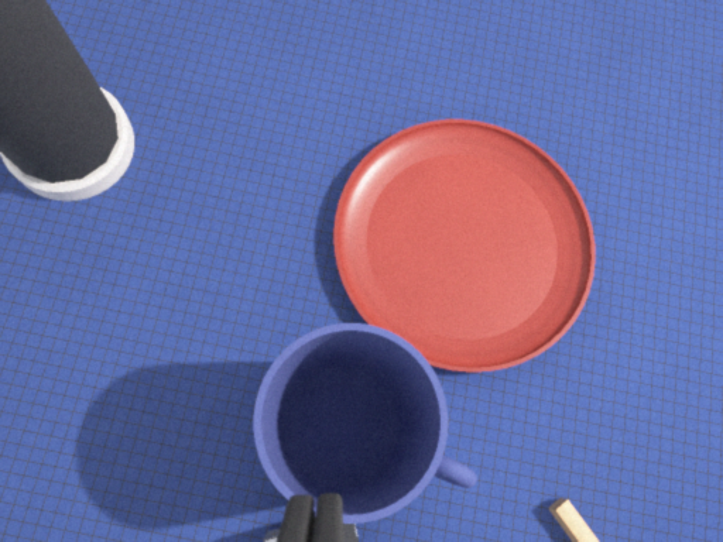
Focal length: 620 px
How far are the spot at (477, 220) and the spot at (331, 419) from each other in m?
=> approx. 0.18m
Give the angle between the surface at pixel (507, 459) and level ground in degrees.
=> approx. 0 deg
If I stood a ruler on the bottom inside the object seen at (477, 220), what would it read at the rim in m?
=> approx. 0.01m
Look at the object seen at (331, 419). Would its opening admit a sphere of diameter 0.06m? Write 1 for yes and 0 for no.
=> 1
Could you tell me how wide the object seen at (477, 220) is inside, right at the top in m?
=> approx. 0.19m
